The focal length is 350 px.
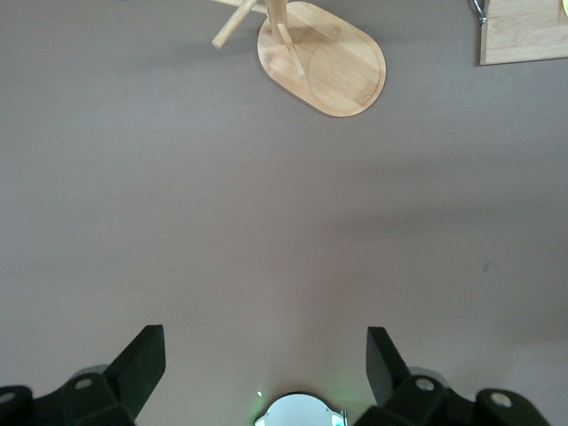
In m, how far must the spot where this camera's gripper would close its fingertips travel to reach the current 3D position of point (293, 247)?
0.481

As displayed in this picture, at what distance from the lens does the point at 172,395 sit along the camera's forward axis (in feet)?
2.396

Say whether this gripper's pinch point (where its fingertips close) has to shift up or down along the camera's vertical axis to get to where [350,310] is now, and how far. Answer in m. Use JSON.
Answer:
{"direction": "down", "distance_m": 0.121}

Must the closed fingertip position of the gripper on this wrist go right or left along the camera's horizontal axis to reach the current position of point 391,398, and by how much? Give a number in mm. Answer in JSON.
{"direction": "right", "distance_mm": 41}

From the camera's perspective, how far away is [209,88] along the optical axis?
580 millimetres

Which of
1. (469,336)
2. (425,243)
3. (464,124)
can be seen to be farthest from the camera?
(469,336)

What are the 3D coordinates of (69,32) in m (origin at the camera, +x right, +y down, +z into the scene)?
(-0.358, -0.304, 0.562)

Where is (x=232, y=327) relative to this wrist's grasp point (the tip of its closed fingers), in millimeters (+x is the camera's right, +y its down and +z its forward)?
(-98, 160, 524)

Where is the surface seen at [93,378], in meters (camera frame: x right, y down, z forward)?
(-0.060, 0.051, 0.107)

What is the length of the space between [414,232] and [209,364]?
0.490 meters

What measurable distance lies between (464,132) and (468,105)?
0.046 m

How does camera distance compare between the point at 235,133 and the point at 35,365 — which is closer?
the point at 235,133

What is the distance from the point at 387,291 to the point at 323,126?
335 millimetres

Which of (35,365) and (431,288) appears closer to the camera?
(431,288)

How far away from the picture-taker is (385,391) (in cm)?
12.2

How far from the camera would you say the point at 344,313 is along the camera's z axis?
0.677 metres

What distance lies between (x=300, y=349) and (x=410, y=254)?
0.952 feet

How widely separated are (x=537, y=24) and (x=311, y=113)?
14.71 inches

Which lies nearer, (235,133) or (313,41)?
(313,41)

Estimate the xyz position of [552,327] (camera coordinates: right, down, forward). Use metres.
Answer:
(0.527, 0.218, 0.676)

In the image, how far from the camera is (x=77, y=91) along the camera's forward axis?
58.4cm

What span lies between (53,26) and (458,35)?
0.662 meters

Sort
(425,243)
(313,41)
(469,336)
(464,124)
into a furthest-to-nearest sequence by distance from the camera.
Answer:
(469,336), (425,243), (464,124), (313,41)

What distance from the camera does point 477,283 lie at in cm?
65.7

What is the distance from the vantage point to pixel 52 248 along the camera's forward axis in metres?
0.652

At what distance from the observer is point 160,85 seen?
22.82 inches

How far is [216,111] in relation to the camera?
58.9 centimetres
